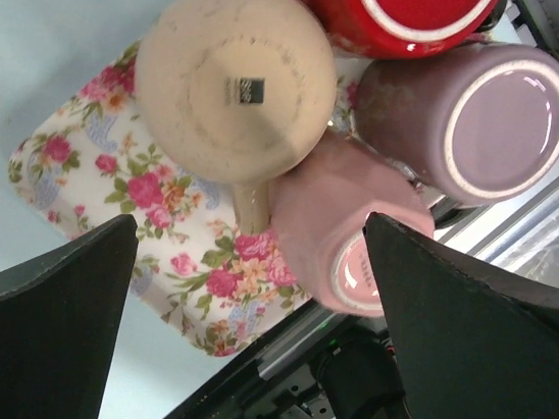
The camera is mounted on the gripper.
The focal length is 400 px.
farther from viewpoint the floral tray vs the cream mug near (236, 76) - The floral tray
the cream mug near (236, 76) aperture needed - 90 millimetres
spatial distance the cream mug near (236, 76) to the floral tray near (91, 166) - 138 millimetres
